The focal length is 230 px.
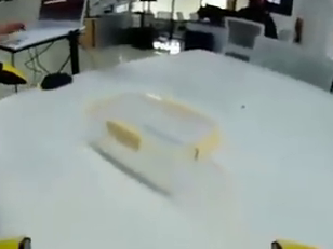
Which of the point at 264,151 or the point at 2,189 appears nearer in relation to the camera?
the point at 2,189

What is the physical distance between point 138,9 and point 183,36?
1.418 m

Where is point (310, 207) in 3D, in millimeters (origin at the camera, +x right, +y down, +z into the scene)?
(213, 114, 269)

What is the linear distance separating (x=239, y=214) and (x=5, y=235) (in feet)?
0.929

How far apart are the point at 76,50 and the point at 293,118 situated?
32.71 inches

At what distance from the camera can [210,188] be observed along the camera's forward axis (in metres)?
0.298

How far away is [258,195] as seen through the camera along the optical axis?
0.949ft

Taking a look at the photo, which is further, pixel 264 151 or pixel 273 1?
pixel 273 1

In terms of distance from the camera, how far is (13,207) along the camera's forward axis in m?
0.228

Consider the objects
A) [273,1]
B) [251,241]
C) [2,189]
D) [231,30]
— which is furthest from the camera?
[273,1]

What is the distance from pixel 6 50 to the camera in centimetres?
53.5

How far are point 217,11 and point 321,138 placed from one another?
4.963 metres

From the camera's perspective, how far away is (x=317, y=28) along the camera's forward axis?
6.117ft

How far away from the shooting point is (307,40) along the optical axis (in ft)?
6.587

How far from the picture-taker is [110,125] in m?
0.289

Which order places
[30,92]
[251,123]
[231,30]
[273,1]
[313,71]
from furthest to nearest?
[273,1], [231,30], [313,71], [30,92], [251,123]

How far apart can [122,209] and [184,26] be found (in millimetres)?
5252

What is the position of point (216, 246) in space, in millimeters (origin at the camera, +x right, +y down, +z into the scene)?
(57, 130, 217)

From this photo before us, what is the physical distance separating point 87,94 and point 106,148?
0.249 meters

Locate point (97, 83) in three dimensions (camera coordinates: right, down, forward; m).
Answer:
(-0.194, -0.120, 0.628)

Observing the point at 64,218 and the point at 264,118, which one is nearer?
the point at 64,218

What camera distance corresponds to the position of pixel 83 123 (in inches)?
16.60

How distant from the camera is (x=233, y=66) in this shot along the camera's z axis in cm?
96.0
